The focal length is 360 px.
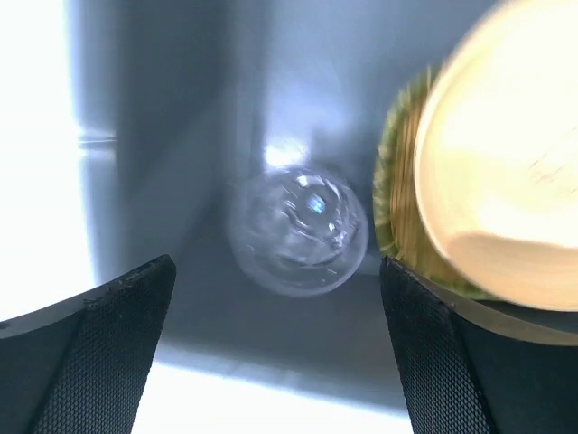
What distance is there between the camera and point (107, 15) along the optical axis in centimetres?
16.8

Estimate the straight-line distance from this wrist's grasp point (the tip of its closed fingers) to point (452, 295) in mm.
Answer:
73

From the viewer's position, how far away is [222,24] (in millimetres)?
262

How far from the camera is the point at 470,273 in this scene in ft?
0.79

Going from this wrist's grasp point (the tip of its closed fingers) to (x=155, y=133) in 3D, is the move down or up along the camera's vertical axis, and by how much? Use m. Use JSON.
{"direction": "up", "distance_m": 0.069}

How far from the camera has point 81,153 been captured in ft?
0.61

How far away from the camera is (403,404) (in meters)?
0.18

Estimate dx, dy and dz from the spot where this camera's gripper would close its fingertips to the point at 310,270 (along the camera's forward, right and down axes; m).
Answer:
(0.150, 0.024, 0.026)

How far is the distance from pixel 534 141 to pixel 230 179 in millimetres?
226

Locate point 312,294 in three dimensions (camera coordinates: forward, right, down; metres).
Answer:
(0.263, 0.017, 0.055)

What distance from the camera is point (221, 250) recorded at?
0.970 feet

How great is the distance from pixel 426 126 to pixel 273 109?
0.430 feet

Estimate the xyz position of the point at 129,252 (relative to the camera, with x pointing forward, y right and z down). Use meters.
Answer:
(0.210, -0.095, 0.019)

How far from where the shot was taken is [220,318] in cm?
22.0

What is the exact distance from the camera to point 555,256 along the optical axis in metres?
0.24

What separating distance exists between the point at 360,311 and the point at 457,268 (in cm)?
7.2

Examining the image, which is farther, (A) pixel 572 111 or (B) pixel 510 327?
(A) pixel 572 111

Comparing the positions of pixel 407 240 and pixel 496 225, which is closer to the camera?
pixel 496 225

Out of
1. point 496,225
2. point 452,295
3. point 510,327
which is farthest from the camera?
point 496,225

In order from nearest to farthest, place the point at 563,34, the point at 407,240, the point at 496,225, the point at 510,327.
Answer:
the point at 510,327 < the point at 563,34 < the point at 496,225 < the point at 407,240

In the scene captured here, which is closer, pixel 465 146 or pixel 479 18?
pixel 465 146

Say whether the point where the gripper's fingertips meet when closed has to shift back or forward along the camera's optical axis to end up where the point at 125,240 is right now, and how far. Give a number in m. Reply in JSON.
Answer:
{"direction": "forward", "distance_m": 0.055}

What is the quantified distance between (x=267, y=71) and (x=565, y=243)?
0.25m

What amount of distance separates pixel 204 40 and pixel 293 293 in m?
0.19

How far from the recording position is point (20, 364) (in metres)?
0.06

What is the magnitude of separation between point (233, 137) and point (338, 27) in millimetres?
120

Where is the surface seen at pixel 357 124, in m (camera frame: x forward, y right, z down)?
(0.286, 0.055, -0.077)
